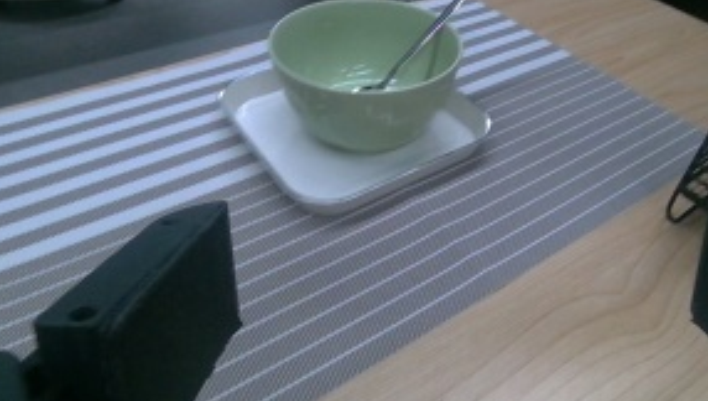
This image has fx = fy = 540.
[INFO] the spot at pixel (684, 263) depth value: 29.1 cm.
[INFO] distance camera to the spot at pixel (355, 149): 34.6 cm.
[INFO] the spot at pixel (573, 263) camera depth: 29.3 cm.
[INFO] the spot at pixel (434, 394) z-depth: 24.2 cm.
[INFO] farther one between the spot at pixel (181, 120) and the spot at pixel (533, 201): The spot at pixel (181, 120).
